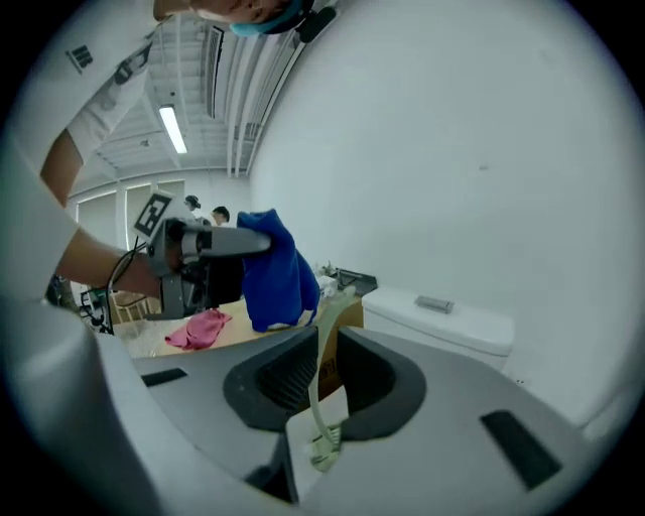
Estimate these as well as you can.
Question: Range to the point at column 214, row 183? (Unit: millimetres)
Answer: 3067 millimetres

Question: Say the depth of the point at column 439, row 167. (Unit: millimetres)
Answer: 349 millimetres

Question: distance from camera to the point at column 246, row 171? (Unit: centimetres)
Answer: 315.8 centimetres

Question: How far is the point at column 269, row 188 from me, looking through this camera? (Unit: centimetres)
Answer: 184.6 centimetres

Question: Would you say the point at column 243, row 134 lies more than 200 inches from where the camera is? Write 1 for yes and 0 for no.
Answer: 0

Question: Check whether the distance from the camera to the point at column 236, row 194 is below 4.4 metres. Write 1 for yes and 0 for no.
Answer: 1

